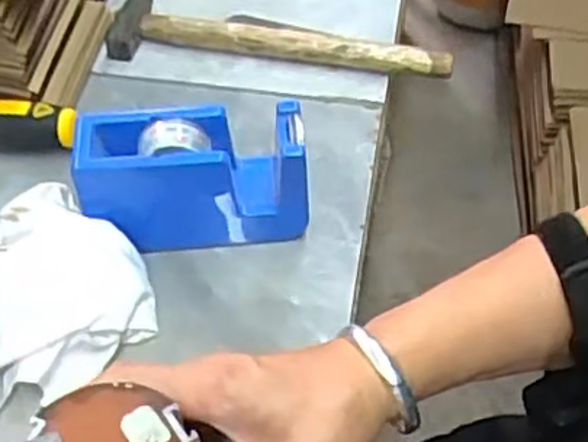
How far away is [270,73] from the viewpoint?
0.617 metres

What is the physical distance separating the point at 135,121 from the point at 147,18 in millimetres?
171

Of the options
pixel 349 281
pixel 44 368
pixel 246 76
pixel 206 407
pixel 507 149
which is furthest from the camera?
pixel 507 149

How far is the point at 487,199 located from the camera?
1413 millimetres

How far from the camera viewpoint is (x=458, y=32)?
170.9cm

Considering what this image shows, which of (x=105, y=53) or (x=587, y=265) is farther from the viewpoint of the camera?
(x=105, y=53)

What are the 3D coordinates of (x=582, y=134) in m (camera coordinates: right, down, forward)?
(0.415, -0.124, 1.209)

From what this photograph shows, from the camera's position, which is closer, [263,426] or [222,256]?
[263,426]

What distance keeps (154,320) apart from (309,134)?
0.567 feet

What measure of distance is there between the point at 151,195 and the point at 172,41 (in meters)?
0.180

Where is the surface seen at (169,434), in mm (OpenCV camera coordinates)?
(-51, 87, 348)

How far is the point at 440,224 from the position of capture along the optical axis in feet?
4.404

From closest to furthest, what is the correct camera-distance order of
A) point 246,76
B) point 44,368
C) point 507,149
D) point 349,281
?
point 44,368 → point 349,281 → point 246,76 → point 507,149

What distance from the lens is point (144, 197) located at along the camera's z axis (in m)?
0.494

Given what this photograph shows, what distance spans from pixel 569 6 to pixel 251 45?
0.829 m

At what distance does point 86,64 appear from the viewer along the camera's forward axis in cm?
61.9

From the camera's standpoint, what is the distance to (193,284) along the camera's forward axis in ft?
1.687

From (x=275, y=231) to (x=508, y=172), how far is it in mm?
1007

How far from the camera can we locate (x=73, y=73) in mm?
610

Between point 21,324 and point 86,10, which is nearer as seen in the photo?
point 21,324

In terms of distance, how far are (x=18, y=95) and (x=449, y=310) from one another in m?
0.326

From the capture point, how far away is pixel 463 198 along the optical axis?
1396 mm

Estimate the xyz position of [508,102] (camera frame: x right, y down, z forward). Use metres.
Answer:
(0.380, -0.209, 1.497)
